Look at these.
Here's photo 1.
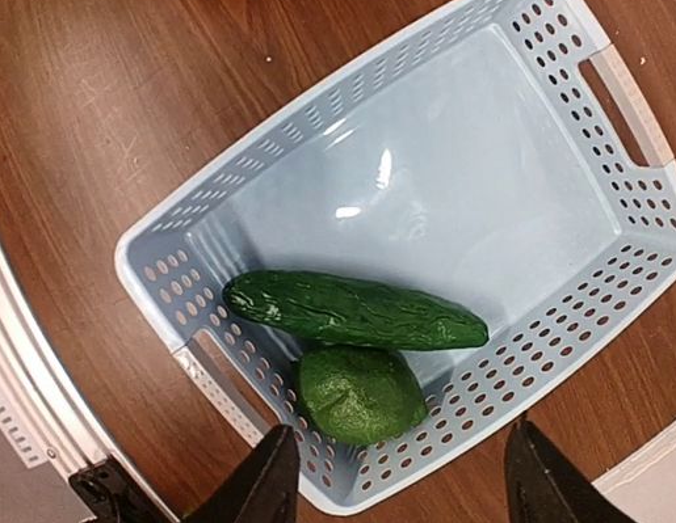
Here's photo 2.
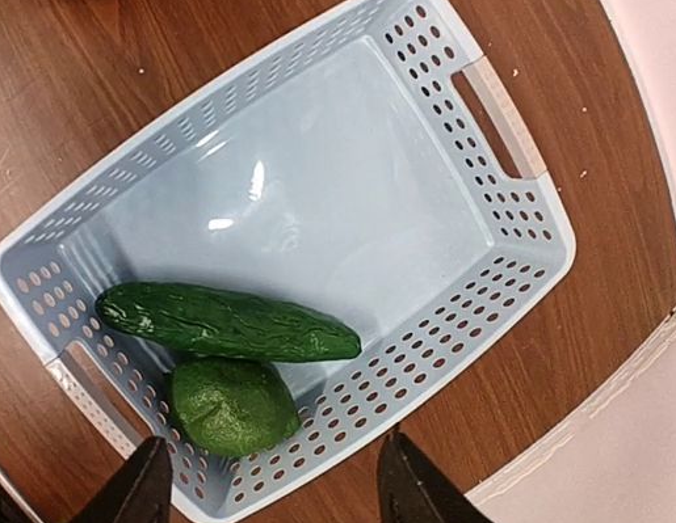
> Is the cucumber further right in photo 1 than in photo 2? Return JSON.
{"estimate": "yes"}
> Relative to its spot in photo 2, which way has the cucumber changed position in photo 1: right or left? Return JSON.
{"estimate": "right"}
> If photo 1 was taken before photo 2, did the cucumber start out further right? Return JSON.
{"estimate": "yes"}
